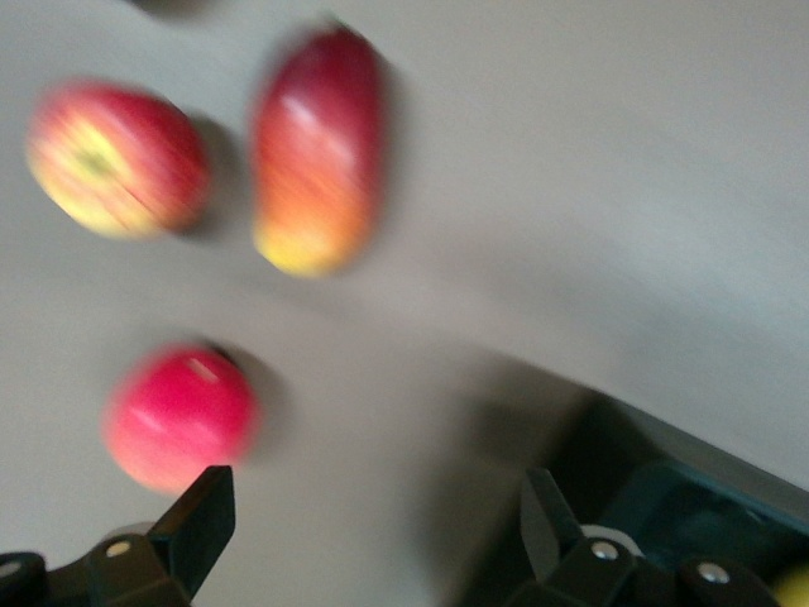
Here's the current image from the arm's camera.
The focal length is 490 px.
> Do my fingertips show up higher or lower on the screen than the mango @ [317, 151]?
In the image, the fingertips appear lower than the mango @ [317, 151].
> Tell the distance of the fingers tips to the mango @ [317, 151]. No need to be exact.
The fingertips are 0.15 metres from the mango @ [317, 151].
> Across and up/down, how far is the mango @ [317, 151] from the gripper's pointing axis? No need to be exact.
To line the gripper up with the mango @ [317, 151] in its own frame, it should move 0.03 metres to the left and 0.13 metres up.
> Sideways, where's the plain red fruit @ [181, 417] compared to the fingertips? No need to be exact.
Maybe 0.11 metres to the left.
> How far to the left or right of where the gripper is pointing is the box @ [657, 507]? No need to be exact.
It comes to 0.18 metres to the right.
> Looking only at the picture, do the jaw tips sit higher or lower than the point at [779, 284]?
The jaw tips are lower in the picture.
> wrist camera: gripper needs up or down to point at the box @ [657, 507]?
The gripper should go down.
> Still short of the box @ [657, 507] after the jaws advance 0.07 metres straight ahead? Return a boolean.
True
